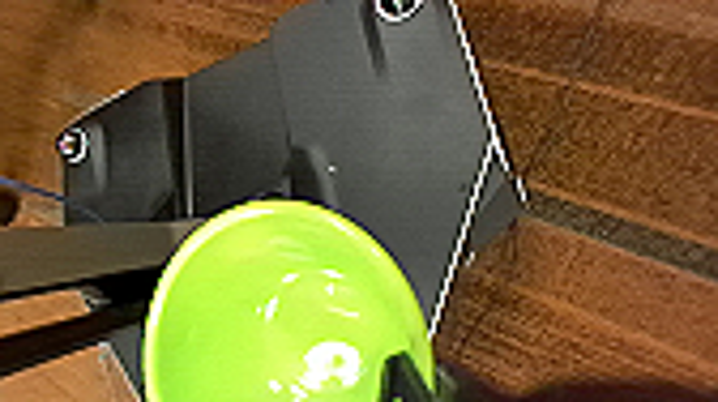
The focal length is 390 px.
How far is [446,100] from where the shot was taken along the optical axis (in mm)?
401

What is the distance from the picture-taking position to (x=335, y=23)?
18.01 inches

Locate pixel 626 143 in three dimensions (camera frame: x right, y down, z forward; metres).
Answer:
(0.423, -0.091, 0.609)

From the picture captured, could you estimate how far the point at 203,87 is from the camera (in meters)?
0.572

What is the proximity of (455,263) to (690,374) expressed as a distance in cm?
50.2

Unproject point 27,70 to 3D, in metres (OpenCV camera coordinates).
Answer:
(-0.899, -0.356, 1.050)

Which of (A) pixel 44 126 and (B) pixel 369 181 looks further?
(A) pixel 44 126

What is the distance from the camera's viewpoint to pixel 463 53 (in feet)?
1.295

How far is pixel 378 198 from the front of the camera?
16.77 inches

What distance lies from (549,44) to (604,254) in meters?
0.355

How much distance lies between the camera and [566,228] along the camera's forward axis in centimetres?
63.3

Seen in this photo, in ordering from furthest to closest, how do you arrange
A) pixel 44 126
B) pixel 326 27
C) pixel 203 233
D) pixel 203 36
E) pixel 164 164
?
1. pixel 44 126
2. pixel 203 36
3. pixel 164 164
4. pixel 326 27
5. pixel 203 233

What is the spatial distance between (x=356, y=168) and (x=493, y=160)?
5.77 inches

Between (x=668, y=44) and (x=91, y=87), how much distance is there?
47.80 inches

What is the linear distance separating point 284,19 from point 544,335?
63.0cm

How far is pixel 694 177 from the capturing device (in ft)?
1.911

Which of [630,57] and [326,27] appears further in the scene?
[630,57]

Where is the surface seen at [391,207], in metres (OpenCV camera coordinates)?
(0.036, 0.007, 0.419)

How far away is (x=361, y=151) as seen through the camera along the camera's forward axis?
1.435 ft

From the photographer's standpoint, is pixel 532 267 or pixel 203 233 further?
pixel 532 267

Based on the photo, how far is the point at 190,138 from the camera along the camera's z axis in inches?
22.38

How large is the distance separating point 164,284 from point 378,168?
1.043 ft

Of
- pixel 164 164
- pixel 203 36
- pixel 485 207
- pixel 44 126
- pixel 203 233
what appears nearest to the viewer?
pixel 203 233
